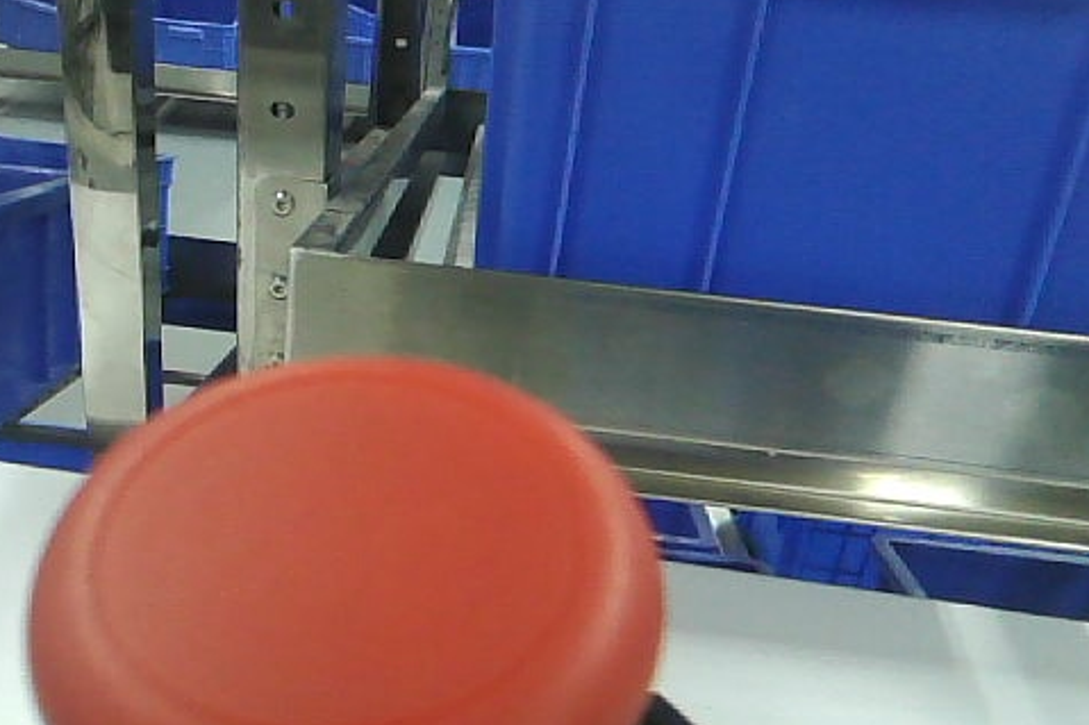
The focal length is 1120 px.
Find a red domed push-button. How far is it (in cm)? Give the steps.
Location: (346, 617)
Edges: (35, 662), (660, 584)
Size in pixels = sqrt((660 - 35)^2 + (662 - 584)^2) = 630 px
True size: about 4.2 cm
Distance from the camera = focal length * true size / size in pixels = 1120 * 4.2 / 630 = 7.5 cm
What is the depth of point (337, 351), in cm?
51.8
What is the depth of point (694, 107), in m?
0.465
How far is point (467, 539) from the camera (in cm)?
7.8
